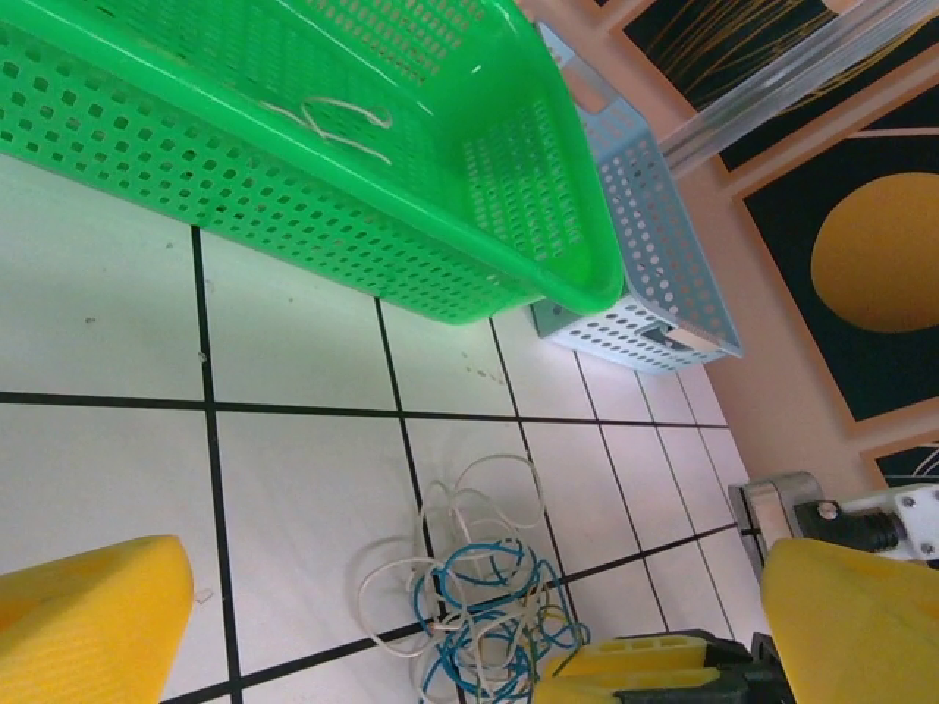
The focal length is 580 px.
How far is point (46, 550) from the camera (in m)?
0.17
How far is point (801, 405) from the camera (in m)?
0.67
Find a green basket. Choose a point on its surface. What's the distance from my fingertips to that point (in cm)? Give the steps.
Where the fingertips would meet: at (475, 566), depth ≈ 9.4 cm
Green basket: at (399, 84), depth ≈ 42.2 cm
Forward = object depth − fingertip depth = 42.2 − 9.4 = 32.8 cm
Right of the fingertips ≈ -5.0 cm
Down from the fingertips ≈ -23.2 cm
Total distance = √(forward² + right² + down²) = √(32.8² + (-5.0)² + (-23.2)²) = 40.5 cm
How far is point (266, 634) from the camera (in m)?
0.21
